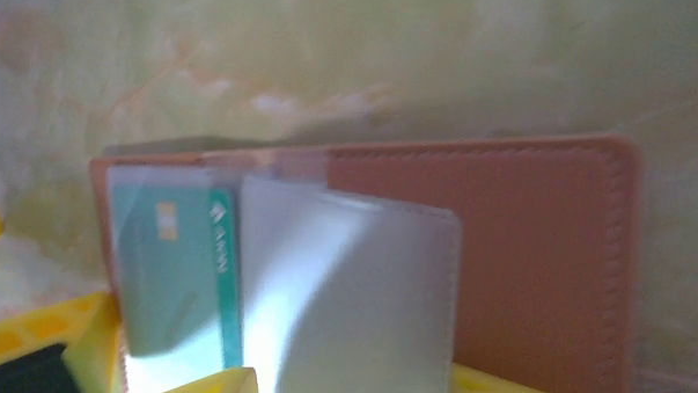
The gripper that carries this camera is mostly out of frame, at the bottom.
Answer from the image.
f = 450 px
Q1. The teal credit card near (177,274) — how far ahead of the fingertips along the approach axis in cm? A rough figure will do. Reply in plain English.
A1. Still 4 cm.

Q2. For alignment with the teal credit card near (177,274), what lateral step should the arm take in cm? A rough figure will do. Reply in plain English.
A2. 5 cm left, more or less.

